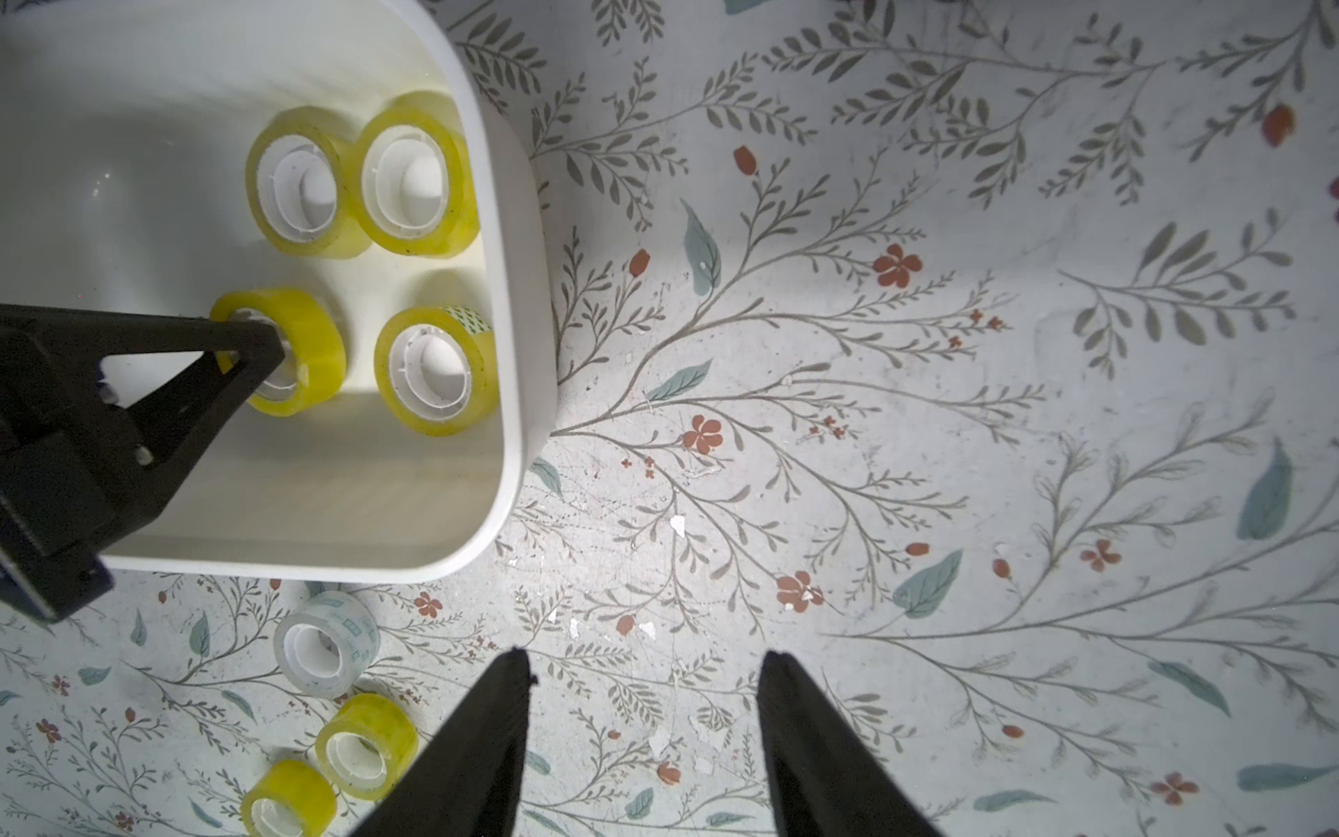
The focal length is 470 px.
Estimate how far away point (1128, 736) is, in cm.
19.1
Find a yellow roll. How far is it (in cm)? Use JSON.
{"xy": [434, 358], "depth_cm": 20.4}
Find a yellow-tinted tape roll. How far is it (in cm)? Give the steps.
Location: (369, 736)
Endpoints: (334, 783), (402, 711)
Apparent size = √((402 - 334)² + (783 - 711)²) = 99 px
True size ≈ 5.1 cm
Depth = focal length · true size / apparent size = 470 · 5.1 / 99 = 24.2 cm
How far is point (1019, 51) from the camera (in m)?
0.15
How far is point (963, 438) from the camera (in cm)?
17.7
